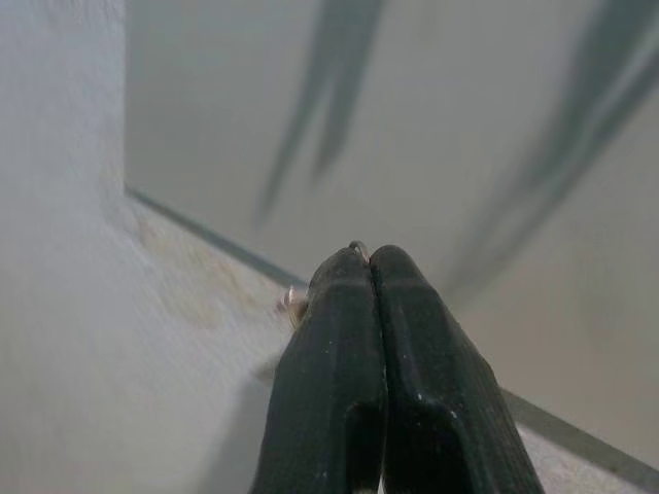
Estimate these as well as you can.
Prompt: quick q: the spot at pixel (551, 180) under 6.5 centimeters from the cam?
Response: no

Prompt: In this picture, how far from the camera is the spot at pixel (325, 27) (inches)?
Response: It's 4.7 inches away.

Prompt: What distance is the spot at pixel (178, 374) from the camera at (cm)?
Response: Approximately 21.7 centimeters.

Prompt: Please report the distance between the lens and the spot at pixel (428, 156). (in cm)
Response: The spot at pixel (428, 156) sits about 11.8 centimeters away.

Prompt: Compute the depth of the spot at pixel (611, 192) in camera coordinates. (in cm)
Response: It's 10.0 centimeters away.

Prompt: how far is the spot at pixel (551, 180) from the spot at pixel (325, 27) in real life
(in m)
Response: About 0.076 meters, straight-line.

